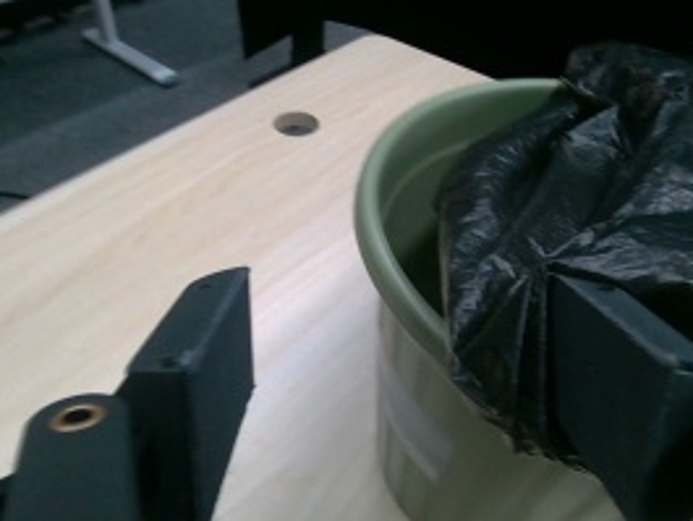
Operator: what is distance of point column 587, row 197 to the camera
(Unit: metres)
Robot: 0.162 m
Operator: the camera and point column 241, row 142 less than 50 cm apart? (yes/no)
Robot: no
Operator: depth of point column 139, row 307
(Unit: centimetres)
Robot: 43.2 cm
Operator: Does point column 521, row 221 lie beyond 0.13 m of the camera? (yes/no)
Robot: yes
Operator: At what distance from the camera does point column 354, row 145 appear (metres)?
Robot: 0.596 m
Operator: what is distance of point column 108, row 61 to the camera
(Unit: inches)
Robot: 81.3 in
